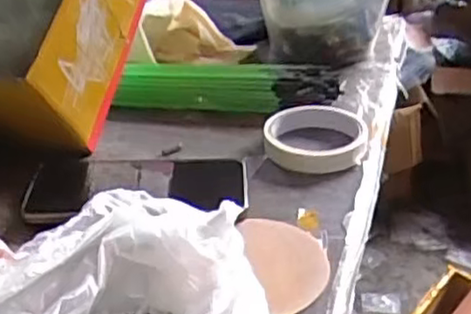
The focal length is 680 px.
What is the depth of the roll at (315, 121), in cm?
59.4
